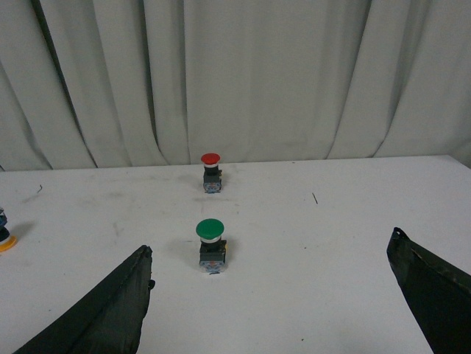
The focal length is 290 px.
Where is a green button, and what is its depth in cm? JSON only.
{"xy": [210, 228], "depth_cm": 39.3}
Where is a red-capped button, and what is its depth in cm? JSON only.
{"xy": [210, 158], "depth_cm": 57.4}
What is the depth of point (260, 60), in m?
0.565
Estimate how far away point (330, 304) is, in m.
0.376
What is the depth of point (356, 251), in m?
0.454
